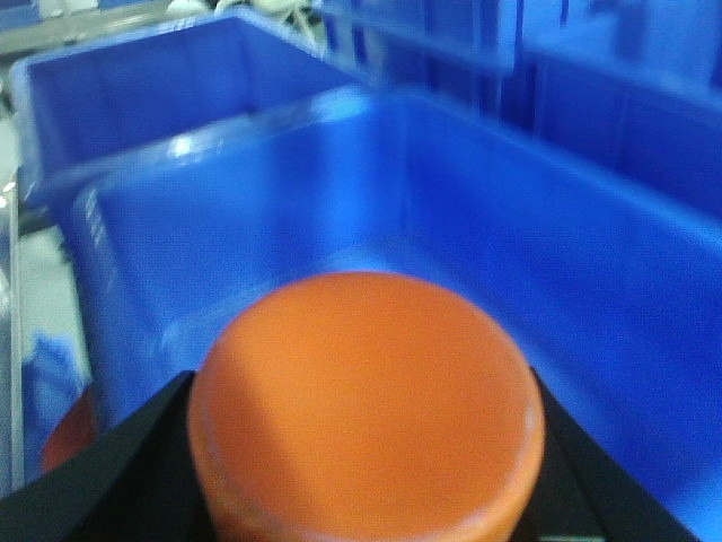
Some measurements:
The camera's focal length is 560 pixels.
Input: How much farther from the viewer is the point at [623, 143] than the point at [617, 250]?
a) 0.085 meters
b) 0.283 meters
c) 0.127 meters
d) 0.190 meters
Output: c) 0.127 meters
Input: Which one is deeper in the image, the point at [378, 26] or the point at [552, 244]?
a) the point at [378, 26]
b) the point at [552, 244]
Output: a) the point at [378, 26]
Input: What distance separates the point at [265, 288] from the camera?
a) 0.377 meters
b) 0.802 meters
c) 0.549 meters
Output: c) 0.549 meters
Input: The point at [36, 70] vs the point at [408, 455]: is the first one farther from the camera?
a) Yes
b) No
Output: a) Yes
Input: I need the actual distance from the point at [265, 288] to the point at [36, 70], not the on-screen one.
a) 0.290 meters
b) 0.522 meters
Output: b) 0.522 meters
